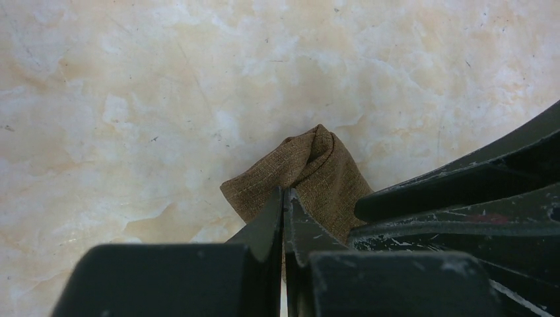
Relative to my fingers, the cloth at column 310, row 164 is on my right.
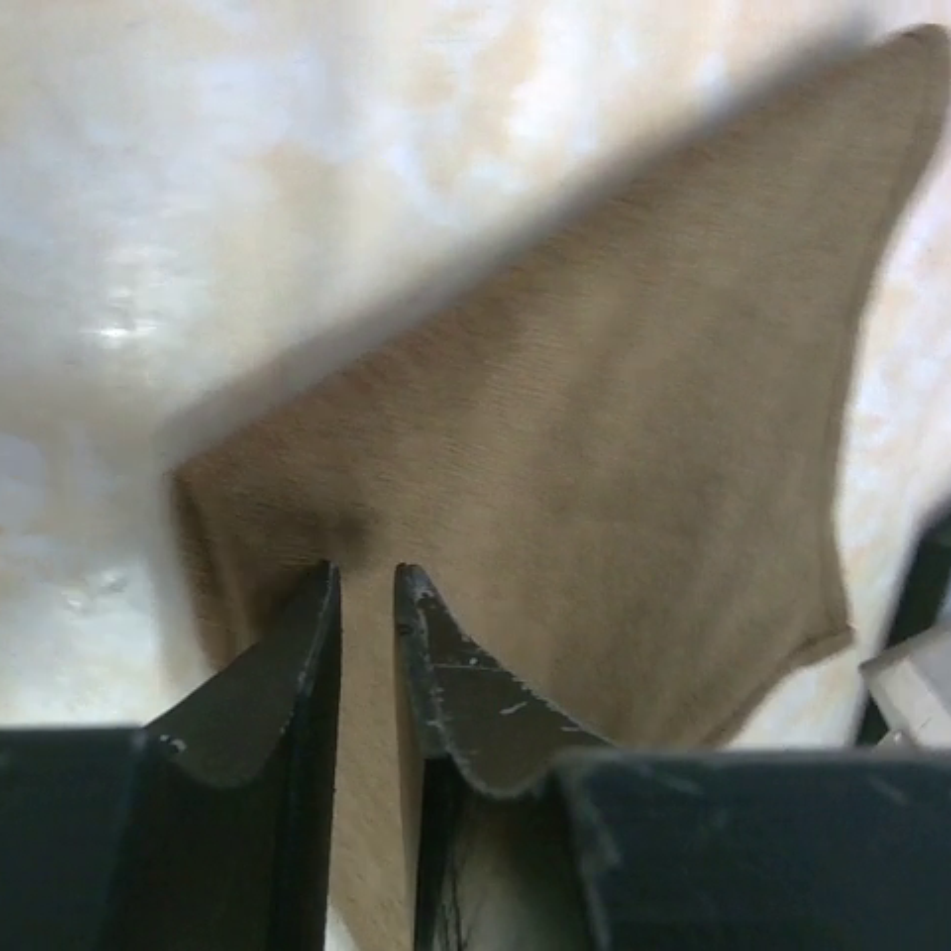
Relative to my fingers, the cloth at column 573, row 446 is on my right.
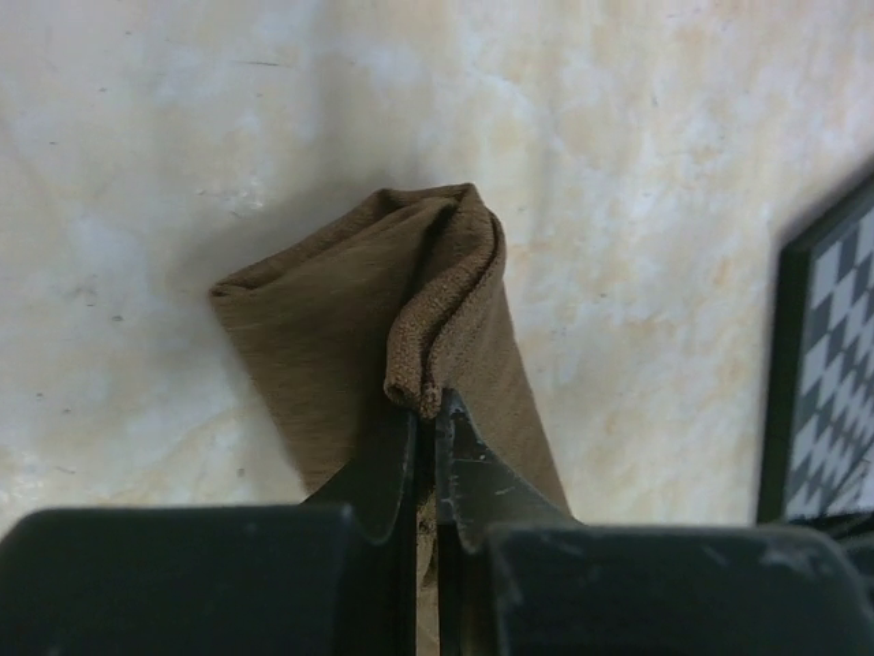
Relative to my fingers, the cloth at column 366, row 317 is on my left.
